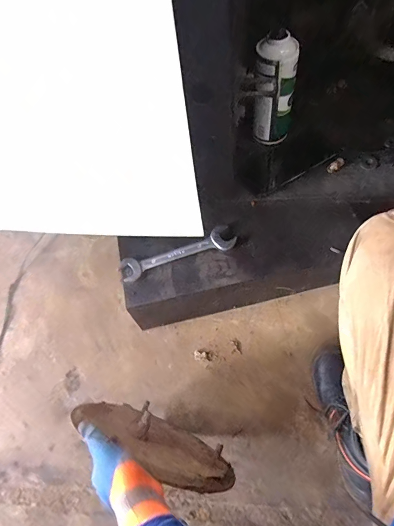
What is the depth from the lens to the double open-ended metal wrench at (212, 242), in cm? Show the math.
Edges: (120, 275), (236, 235)
Physical size across the line of sight ≈ 27.0 cm
Apparent size = √((236 - 120)² + (275 - 235)²) = 123 px
Focal length ≈ 350 px
Distance = focal length · physical size / apparent size = 350 · 27.0 / 123 = 76.8 cm
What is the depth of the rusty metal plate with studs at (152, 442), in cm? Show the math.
Edges: (83, 404), (229, 490)
Physical size across the line of sight ≈ 28.7 cm
Apparent size = √((229 - 83)² + (490 - 404)²) = 169 px
Distance = focal length · physical size / apparent size = 350 · 28.7 / 169 = 59.4 cm
